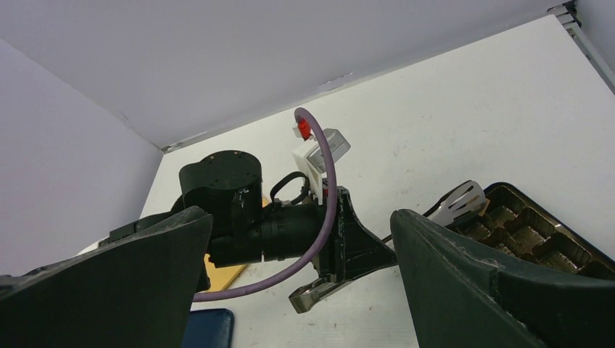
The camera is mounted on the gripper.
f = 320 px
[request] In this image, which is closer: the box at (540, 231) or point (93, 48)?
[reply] I'd say the box at (540, 231).
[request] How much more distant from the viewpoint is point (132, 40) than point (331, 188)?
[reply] Approximately 47.0 centimeters.
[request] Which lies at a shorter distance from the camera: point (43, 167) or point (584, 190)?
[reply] Closer: point (584, 190)
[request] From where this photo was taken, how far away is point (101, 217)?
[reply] Roughly 88.5 centimeters.
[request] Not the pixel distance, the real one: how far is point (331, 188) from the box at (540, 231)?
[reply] They're about 31.7 centimeters apart.
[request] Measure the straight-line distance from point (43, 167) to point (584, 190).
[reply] My estimate is 110.6 centimeters.
